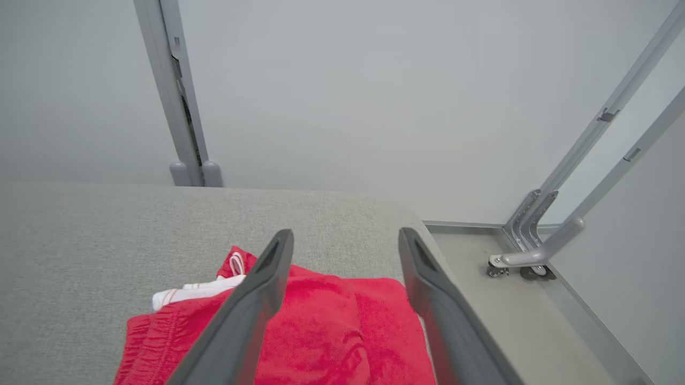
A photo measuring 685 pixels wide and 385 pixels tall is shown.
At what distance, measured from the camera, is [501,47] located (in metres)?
0.529

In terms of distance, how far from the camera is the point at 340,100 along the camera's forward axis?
57.4 cm

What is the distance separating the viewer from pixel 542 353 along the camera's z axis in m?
0.639

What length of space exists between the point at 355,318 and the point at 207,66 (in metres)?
0.547

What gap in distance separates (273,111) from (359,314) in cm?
49.6

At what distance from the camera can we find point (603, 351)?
657mm

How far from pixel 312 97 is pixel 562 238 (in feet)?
2.482

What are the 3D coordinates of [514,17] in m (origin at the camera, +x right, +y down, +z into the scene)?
(0.339, -0.386, 0.495)

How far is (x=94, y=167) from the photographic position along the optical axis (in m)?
0.596

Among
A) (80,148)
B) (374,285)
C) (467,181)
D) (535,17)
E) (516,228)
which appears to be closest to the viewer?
(374,285)

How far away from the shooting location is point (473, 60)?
54.3cm

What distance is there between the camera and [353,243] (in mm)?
336

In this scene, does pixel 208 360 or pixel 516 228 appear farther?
pixel 516 228

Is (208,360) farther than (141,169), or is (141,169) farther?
(141,169)

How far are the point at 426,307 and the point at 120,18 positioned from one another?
0.646 meters

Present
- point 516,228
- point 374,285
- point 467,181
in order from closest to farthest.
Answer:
point 374,285 → point 467,181 → point 516,228

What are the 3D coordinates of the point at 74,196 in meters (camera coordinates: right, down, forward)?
(-0.336, -0.023, 0.320)

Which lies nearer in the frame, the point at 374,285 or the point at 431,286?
the point at 431,286

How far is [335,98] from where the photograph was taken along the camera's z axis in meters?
0.572

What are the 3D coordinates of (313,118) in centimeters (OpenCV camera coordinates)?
(-6.3, -21.8, 59.4)

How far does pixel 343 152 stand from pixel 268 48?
27.2cm

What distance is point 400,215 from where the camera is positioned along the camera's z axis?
0.413 meters

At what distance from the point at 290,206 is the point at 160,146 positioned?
1.383 feet
